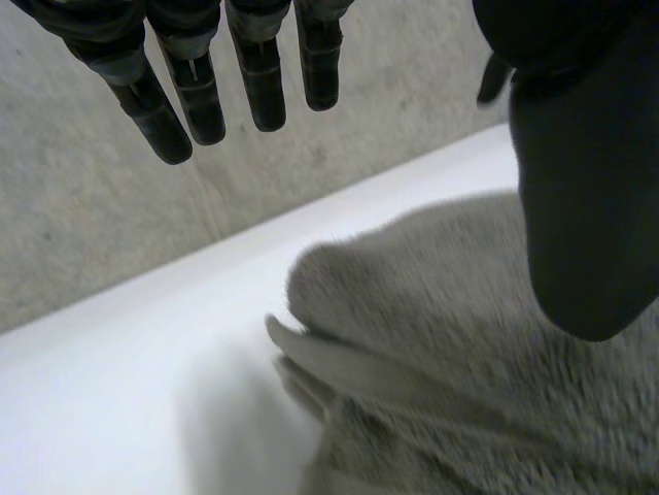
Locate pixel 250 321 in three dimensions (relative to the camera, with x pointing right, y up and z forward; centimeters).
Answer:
(-6.6, -5.8, 33.5)

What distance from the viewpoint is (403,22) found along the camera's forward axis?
28.64 inches

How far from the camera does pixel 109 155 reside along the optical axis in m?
0.56

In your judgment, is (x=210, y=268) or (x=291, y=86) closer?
(x=210, y=268)

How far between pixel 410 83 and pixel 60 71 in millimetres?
560

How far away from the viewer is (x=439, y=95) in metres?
0.79

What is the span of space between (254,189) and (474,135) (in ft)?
1.59

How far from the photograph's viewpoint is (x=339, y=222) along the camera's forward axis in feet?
1.81

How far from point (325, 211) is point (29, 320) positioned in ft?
1.43

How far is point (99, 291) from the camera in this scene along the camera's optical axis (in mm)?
576

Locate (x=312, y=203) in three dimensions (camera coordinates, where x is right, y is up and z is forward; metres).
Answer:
(-0.031, 0.081, 0.698)

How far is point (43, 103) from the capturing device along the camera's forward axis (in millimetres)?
512

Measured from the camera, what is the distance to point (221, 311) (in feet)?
1.22

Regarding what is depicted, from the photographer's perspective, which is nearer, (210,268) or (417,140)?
(210,268)

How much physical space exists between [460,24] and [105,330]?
0.81 meters

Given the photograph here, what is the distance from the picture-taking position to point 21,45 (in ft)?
1.61

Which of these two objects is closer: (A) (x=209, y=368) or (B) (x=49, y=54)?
(A) (x=209, y=368)

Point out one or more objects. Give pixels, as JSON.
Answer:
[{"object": "towel", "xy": [463, 372]}]
